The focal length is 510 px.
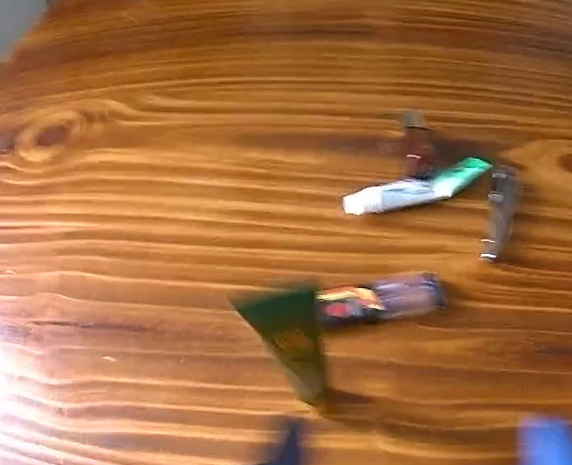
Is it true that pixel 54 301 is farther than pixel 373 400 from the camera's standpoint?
Yes

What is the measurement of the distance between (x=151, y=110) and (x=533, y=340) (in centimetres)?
35.0

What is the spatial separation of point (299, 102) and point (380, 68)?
80 millimetres

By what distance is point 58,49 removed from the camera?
53.8 centimetres

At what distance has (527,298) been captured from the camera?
10.65 inches

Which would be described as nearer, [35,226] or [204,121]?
[35,226]

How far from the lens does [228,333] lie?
28.5 cm

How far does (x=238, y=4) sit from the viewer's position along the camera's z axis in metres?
0.528

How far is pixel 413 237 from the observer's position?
30.7 centimetres

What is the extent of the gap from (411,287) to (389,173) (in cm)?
9.7

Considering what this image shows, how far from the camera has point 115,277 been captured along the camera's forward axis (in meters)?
0.321

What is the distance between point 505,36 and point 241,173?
297 mm

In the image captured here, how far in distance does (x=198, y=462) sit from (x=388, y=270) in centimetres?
15.4

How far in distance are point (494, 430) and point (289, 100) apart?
11.46 inches

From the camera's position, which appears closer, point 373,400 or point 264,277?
point 373,400

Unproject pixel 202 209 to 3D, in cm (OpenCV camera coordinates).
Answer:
(-5.8, -1.6, 34.4)

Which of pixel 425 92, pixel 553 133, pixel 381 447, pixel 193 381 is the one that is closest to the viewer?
pixel 381 447

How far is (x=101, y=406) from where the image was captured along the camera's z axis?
0.883ft

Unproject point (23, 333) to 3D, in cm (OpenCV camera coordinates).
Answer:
(-18.2, 6.0, 30.7)

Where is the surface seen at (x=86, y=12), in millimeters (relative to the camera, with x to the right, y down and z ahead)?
(-276, -284, 588)

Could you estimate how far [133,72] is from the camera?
469 mm

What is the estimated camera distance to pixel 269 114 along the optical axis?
15.61 inches

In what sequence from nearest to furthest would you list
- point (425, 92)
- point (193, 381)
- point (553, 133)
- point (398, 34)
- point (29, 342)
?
point (193, 381) → point (29, 342) → point (553, 133) → point (425, 92) → point (398, 34)
